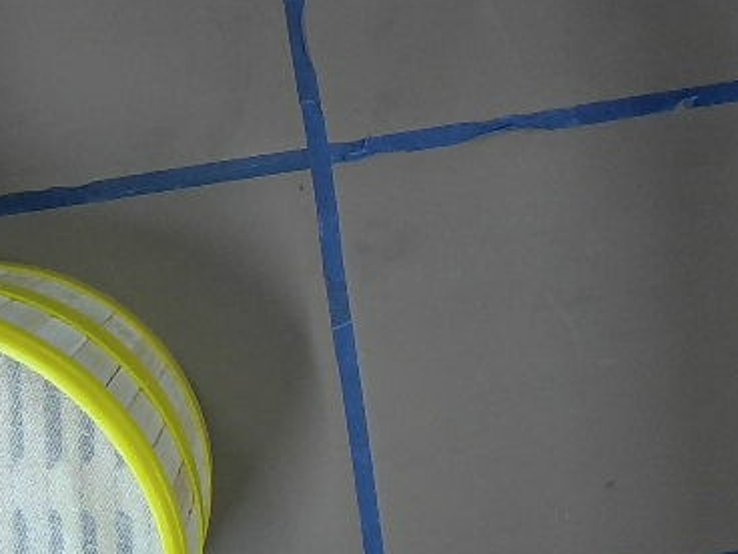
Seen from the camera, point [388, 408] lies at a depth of 46.9 centimeters.
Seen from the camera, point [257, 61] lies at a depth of 43.8 centimeters.
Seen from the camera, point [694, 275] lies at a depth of 47.4 centimeters.
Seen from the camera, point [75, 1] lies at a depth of 42.6 centimeters.
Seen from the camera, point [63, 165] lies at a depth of 43.6 centimeters.
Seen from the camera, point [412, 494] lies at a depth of 47.7 centimeters.
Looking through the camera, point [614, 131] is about 46.0 centimeters away.
